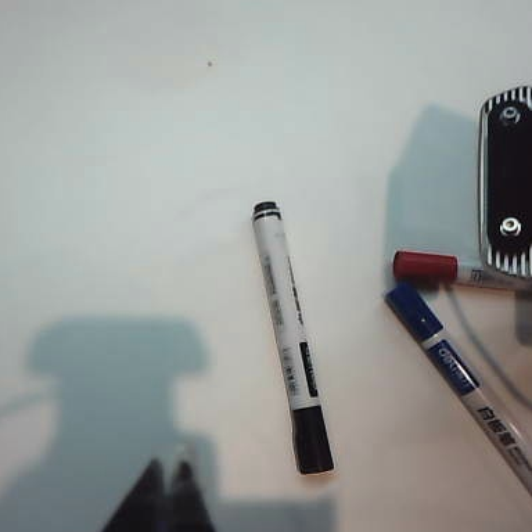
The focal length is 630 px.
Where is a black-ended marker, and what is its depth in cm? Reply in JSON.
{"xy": [308, 426], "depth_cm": 31.6}
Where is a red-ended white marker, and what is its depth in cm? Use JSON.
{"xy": [413, 266], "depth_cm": 34.0}
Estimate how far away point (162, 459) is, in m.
0.322
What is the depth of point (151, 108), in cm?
38.3
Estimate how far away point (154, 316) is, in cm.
34.4
